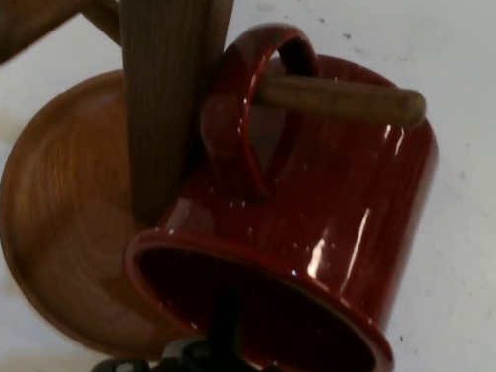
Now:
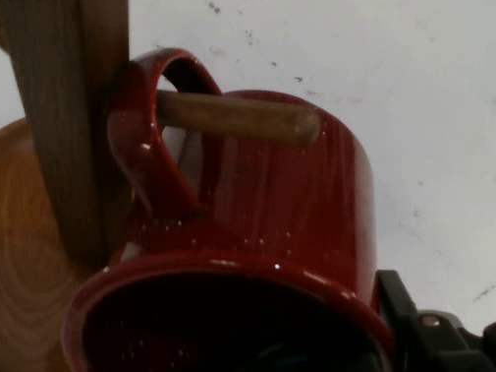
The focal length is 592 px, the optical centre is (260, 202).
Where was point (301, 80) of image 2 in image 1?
[349, 37]
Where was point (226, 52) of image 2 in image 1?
[274, 8]
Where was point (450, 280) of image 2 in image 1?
[493, 242]
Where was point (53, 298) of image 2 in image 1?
[122, 260]
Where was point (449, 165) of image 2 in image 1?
[495, 127]
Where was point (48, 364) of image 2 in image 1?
[121, 321]
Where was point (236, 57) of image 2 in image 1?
[284, 14]
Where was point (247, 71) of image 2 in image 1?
hidden
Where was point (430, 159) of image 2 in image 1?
[477, 121]
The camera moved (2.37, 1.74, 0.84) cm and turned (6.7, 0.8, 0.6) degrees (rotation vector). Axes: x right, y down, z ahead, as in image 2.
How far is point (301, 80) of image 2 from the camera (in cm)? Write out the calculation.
Same point in image 1: (349, 37)
Lens distortion: small
Without the rotation = (349, 37) rotated by (-6.7, -0.8, -0.6) degrees = (337, 109)
Parallax in x = 337 - 301 = 36 px
Pixels from centre = 337 - 260 = 77 px
Depth = (focal length * move right - pixels from centre * move ahead) / parallax = (592 * 2.37 - 77 * 0.84) / 36 = (1403.04 - 64.68) / 36 = 1338.36 / 36 = 37.2 cm
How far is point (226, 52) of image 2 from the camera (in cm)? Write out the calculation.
Same point in image 1: (274, 8)
Lens distortion: small
Without the rotation = (274, 8) rotated by (-6.7, -0.8, -0.6) degrees = (264, 82)
Parallax in x = 264 - 226 = 38 px
Pixels from centre = 264 - 260 = 4 px
Depth = (focal length * move right - pixels from centre * move ahead) / parallax = (592 * 2.37 - 4 * 0.84) / 38 = (1403.04 - 3.36) / 38 = 1399.68 / 38 = 36.8 cm
